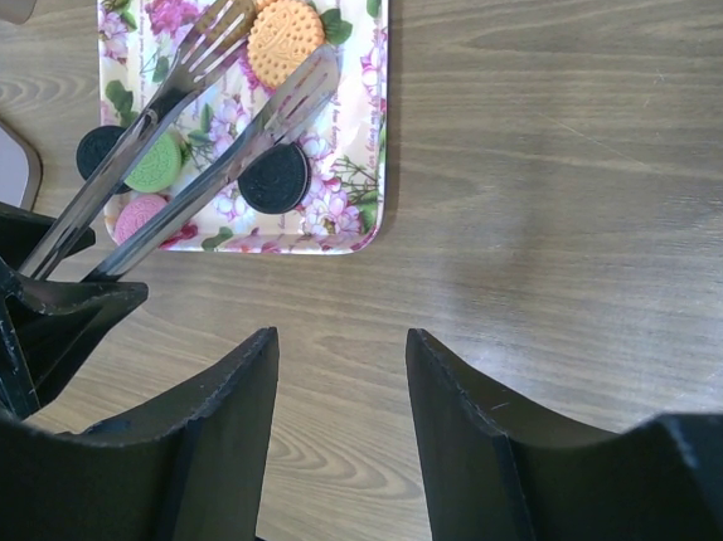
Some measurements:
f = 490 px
If the gripper wants to line up with the pink cookie located at x=144, y=206, which way should it move laterally?
Answer: Left.
What vertical direction in the picture is the tray located at x=144, y=20 from the pink cookie located at x=144, y=206, up or down?
Answer: Up.
In screen terms, is the tray located at x=144, y=20 up or down from the black cookie located at x=273, y=184?
Answer: Up.
What's the sideways direction that gets the gripper in line with the black cookie located at x=273, y=184?
Answer: Left.
Would moving right or moving left take the gripper away from the green round cookie located at x=155, y=171?
Answer: Right.
